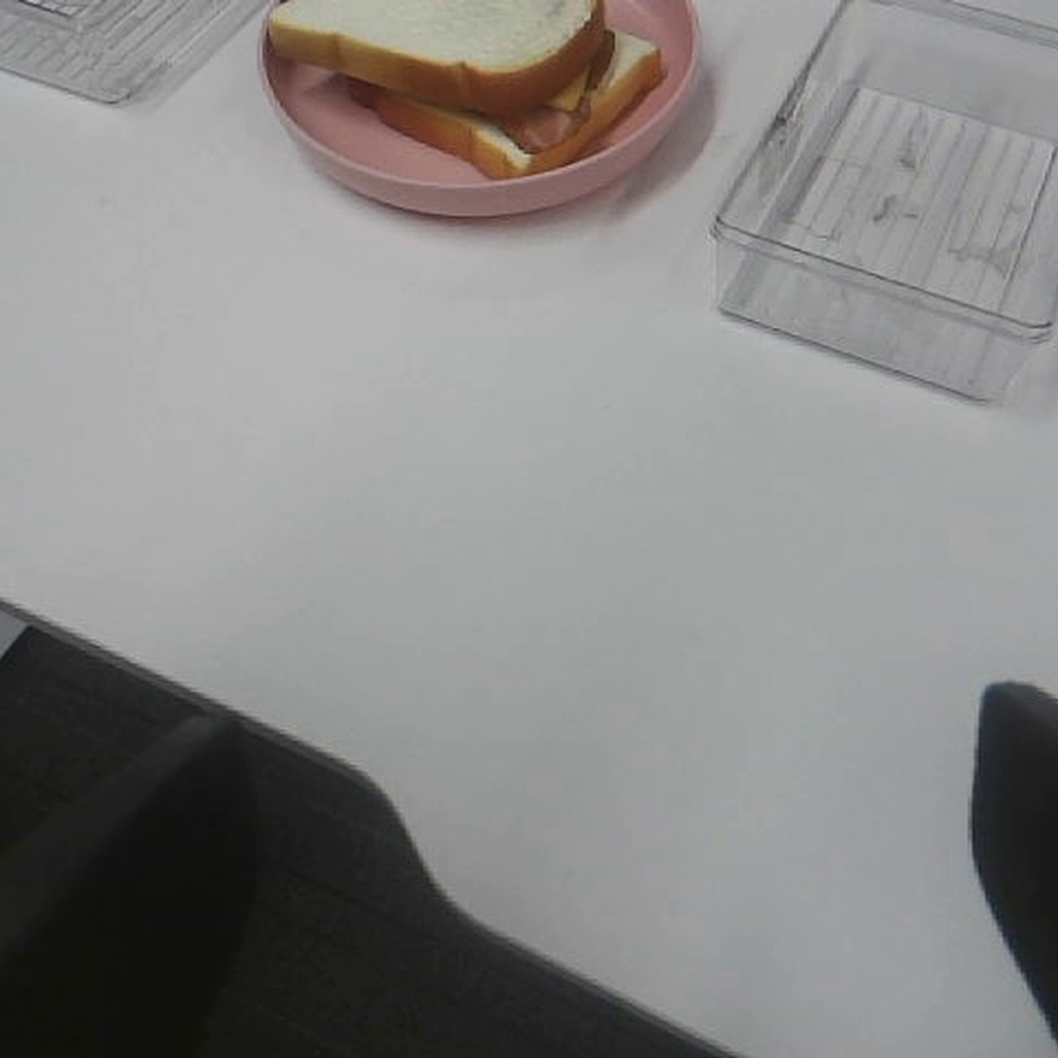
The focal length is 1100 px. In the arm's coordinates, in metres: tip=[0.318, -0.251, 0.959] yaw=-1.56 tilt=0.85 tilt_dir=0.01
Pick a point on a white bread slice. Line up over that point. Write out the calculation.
White bread slice: at (492, 56)
Where the gripper would land: (575, 962)
Gap right in the image ≈ -0.037 m
Gap up in the image ≈ 0.353 m
Image right, in the arm's axes = (cos(yaw), sin(yaw)) = (cos(-1.56), sin(-1.56)) = (0.011, -1.000)
Image up, in the arm's axes = (-sin(yaw), cos(yaw)) = (1.000, 0.011)
Move = gap right × image right + gap up × image up = -0.037 × (0.011, -1.000) + 0.353 × (1.000, 0.011) = (0.353, 0.041) m
New position = tip + move = (0.318, -0.251) + (0.353, 0.041) = (0.671, -0.210) m
Length of the move = √(0.353² + 0.041²) = 0.355 m
Lined up before the move (within 0.02 m)? 0.355 ≥ 0.02, so no
